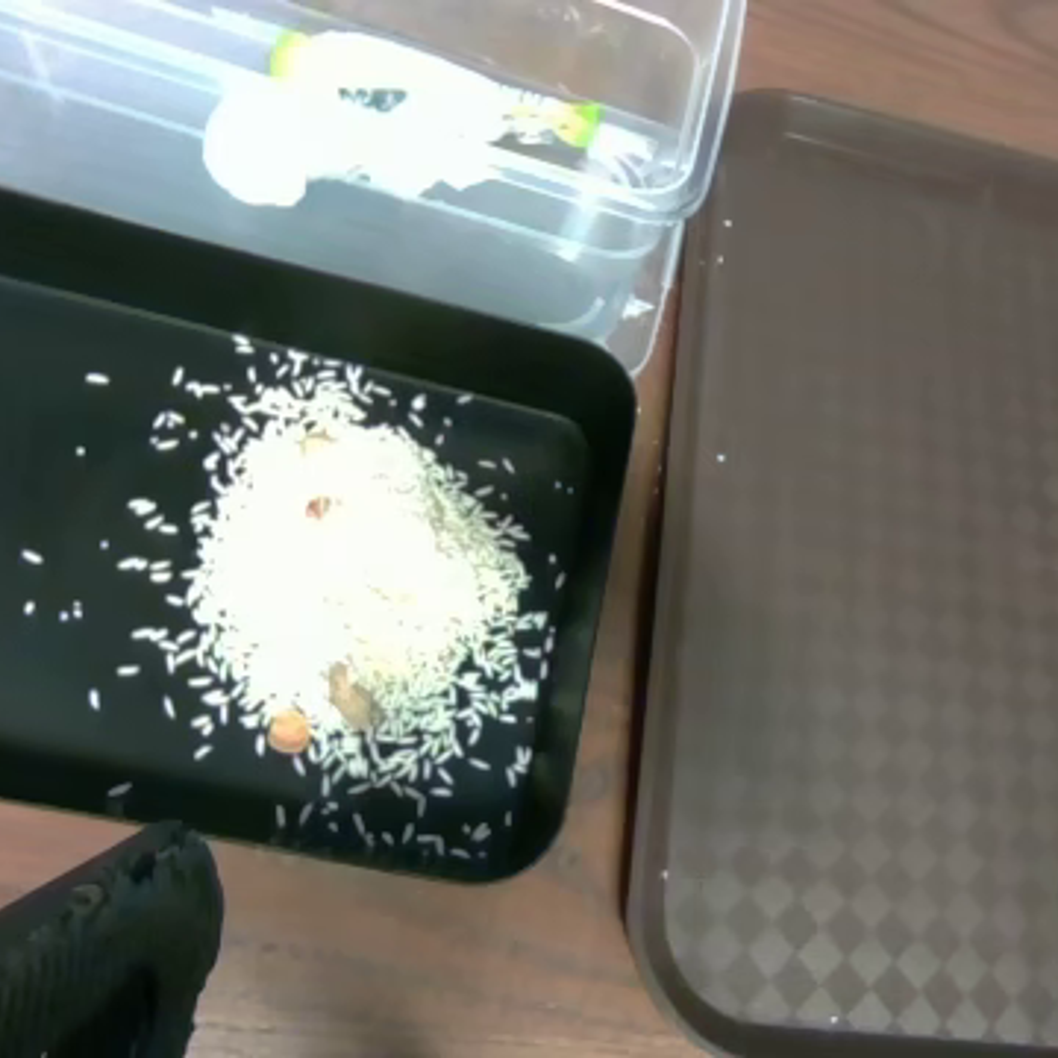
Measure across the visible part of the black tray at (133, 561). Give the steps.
True span ≈ 18.9 cm
Endpoints: (88, 811), (191, 244)
Span in the image = sqrt((191 - 88)^2 + (811 - 244)^2) = 576 px
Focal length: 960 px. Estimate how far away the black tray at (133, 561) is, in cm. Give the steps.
Distance from the camera = focal length * true span / span in the image = 960 * 18.9 / 576 = 31.5 cm
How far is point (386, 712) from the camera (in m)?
0.316
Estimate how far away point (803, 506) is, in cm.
38.2
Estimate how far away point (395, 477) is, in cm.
34.5
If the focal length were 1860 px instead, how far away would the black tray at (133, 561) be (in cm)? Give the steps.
Distance from the camera = focal length * true span / span in the image = 1860 * 18.9 / 576 = 61.0 cm
